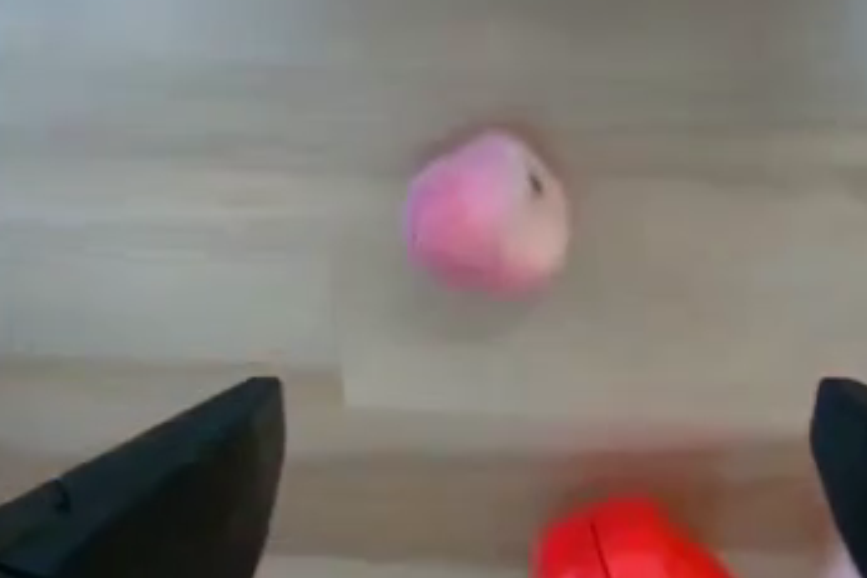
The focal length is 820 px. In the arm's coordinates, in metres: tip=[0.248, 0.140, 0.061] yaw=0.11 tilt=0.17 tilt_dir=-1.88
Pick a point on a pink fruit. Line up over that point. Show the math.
Pink fruit: pixel (483, 209)
Spot straight below the gripper: (566, 216)
Gap right in the image ≈ -0.017 m
Gap up in the image ≈ 0.005 m
Image right, in the arm's axes = (cos(yaw), sin(yaw)) = (cos(0.11), sin(0.11)) = (0.994, 0.110)
Image up, in the arm's axes = (-sin(yaw), cos(yaw)) = (-0.110, 0.994)
Move = gap right · image right + gap up · image up = -0.017 · (0.994, 0.110) + 0.005 · (-0.110, 0.994) = (-0.017, 0.003) m
Target = tip + move = (0.248, 0.140) + (-0.017, 0.003) = (0.231, 0.143) m
Length of the move = √((-0.017)² + 0.003²) = 0.017 m
Lined up before moving (within 0.02 m)? 0.017 < 0.02, so yes
